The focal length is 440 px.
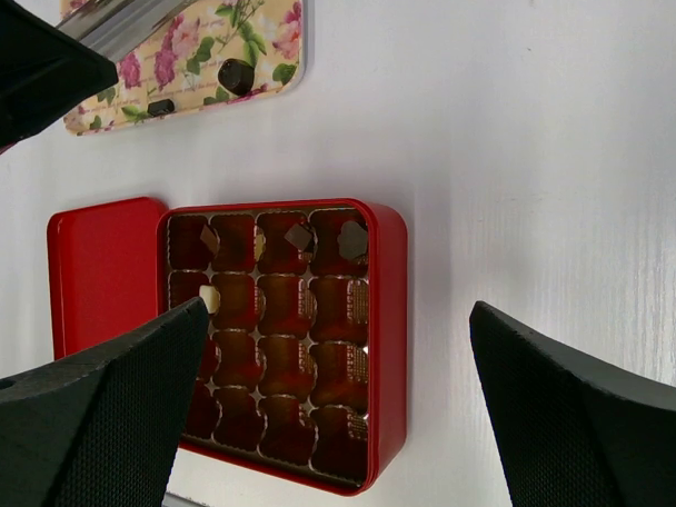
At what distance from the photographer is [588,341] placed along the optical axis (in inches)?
9.99

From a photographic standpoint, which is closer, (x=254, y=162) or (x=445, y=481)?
(x=445, y=481)

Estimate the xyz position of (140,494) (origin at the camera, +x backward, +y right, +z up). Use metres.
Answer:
(-0.103, -0.047, -0.057)

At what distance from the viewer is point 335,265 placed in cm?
30.6

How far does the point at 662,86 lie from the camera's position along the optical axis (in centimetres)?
23.4

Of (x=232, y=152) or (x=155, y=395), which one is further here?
(x=232, y=152)

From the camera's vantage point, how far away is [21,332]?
53.5 centimetres

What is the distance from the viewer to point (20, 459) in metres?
0.066

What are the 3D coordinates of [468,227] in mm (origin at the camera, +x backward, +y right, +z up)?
(-285, 86, 17)

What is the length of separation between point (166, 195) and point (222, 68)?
0.131m

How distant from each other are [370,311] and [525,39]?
0.192 meters

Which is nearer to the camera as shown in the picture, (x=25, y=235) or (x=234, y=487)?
(x=234, y=487)

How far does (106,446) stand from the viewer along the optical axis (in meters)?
0.088

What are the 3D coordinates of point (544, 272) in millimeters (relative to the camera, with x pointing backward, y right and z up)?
(-264, 127, -12)

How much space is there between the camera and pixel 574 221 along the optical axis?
25.6cm

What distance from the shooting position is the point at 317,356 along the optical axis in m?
0.294

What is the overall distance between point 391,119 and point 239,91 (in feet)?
0.443

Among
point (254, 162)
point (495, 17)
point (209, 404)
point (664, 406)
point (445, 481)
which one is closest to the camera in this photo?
point (664, 406)

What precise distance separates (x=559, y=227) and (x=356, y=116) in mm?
159

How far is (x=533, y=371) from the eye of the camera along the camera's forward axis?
98 millimetres

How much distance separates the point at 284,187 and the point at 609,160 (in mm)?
225

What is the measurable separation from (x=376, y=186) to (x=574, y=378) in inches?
9.63

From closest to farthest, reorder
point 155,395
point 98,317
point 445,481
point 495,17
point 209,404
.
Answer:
point 155,395 < point 495,17 < point 445,481 < point 209,404 < point 98,317
